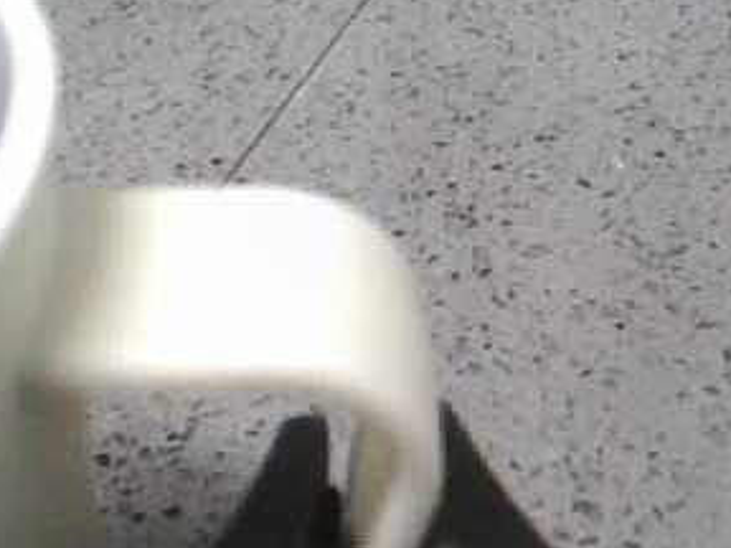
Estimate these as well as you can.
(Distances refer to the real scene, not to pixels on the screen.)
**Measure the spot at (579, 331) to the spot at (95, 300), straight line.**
The distance is about 0.130 meters.

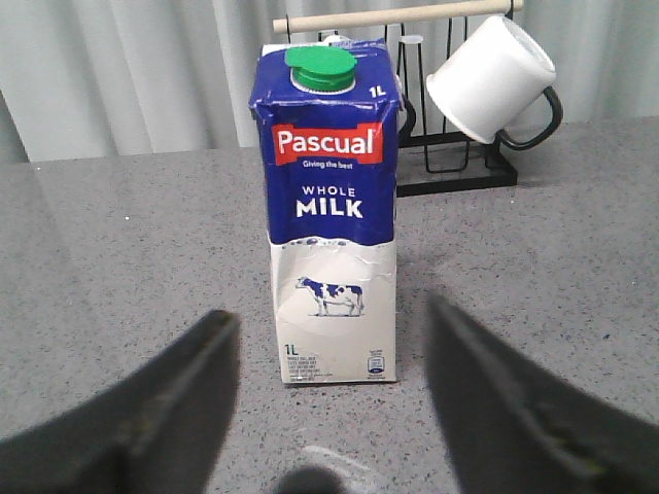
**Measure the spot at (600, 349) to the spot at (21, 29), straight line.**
The distance is about 0.710 meters.

